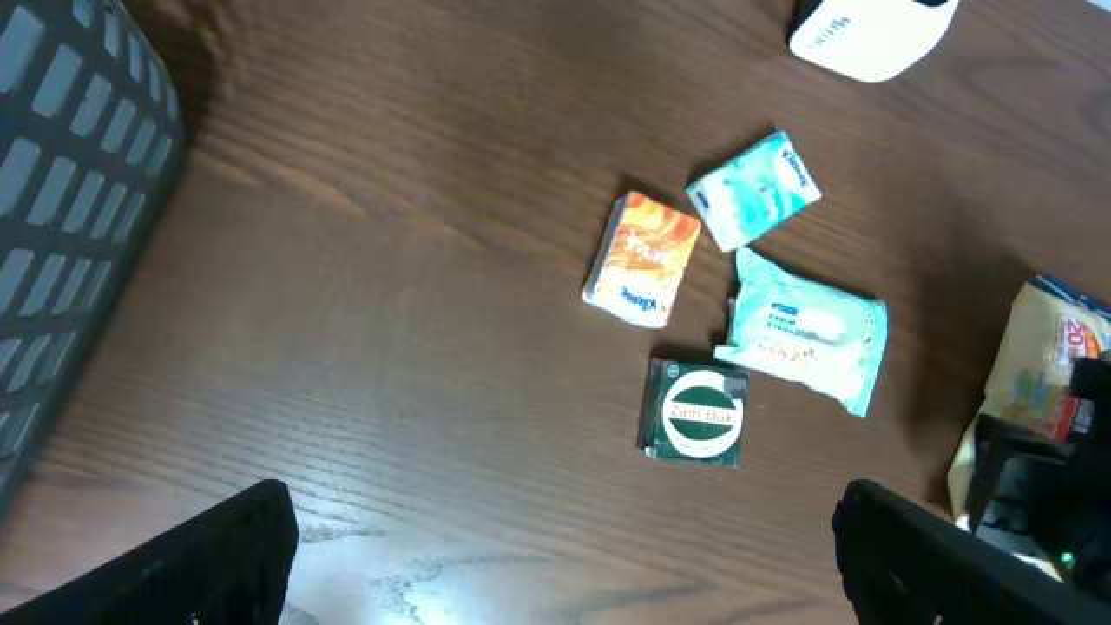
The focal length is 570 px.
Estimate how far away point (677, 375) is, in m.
0.358
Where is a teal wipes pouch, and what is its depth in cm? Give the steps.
Location: (808, 330)
Endpoints: (735, 306), (880, 363)
Size in pixels = √((880 − 735)² + (363 − 306)²) = 156 px
Physical size ≈ 10.9 cm
Depth = focal length × physical size / size in pixels = 570 × 10.9 / 156 = 39.8 cm
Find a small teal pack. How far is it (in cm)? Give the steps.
Location: (757, 190)
Endpoints: (706, 221), (802, 163)
Size in pixels = √((802 − 706)² + (221 − 163)²) = 112 px
Physical size ≈ 7.6 cm
Depth = focal length × physical size / size in pixels = 570 × 7.6 / 112 = 38.7 cm
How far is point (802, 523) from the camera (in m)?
0.403
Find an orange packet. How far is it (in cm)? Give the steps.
Location: (650, 236)
Endpoints: (621, 316), (662, 205)
Size in pixels = √((662 − 621)² + (316 − 205)²) = 118 px
Physical size ≈ 7.4 cm
Depth = focal length × physical size / size in pixels = 570 × 7.4 / 118 = 35.7 cm
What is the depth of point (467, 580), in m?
0.350
